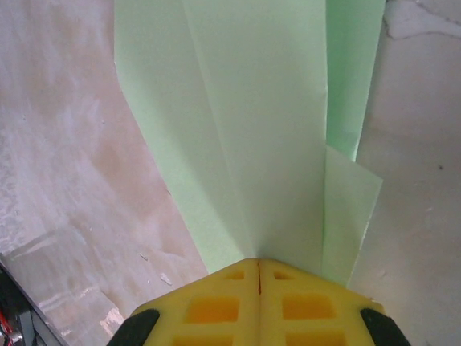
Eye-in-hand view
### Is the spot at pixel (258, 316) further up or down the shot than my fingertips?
Down

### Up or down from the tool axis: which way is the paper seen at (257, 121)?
Up

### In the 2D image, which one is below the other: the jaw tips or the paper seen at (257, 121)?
The jaw tips

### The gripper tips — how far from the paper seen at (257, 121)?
About 4.6 centimeters

